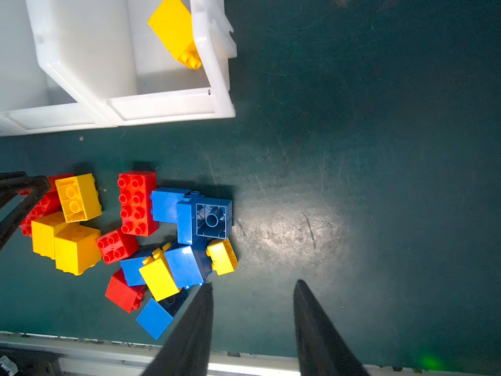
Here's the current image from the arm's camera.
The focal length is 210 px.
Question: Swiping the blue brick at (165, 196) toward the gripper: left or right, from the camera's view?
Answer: right

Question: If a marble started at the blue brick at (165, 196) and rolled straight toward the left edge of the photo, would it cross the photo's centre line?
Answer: no

